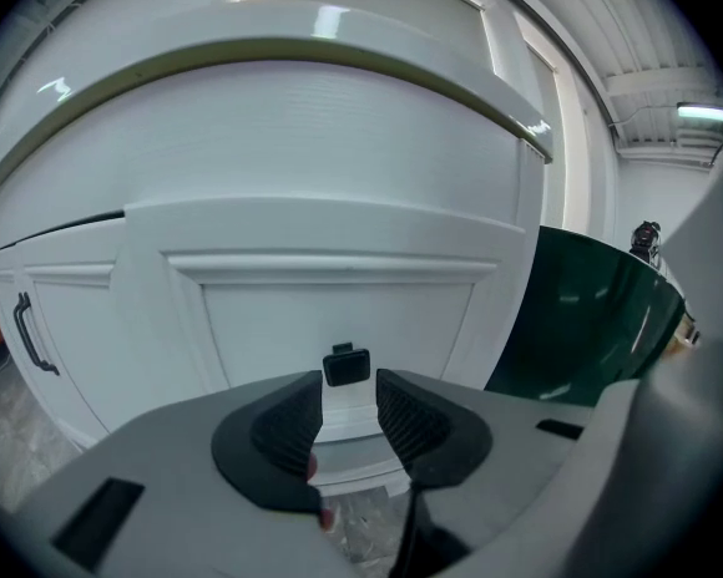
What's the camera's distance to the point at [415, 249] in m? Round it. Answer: 0.12 m.
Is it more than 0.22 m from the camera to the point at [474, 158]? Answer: No.
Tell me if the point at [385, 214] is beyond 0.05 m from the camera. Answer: Yes.
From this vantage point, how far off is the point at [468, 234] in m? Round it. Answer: 0.13 m.
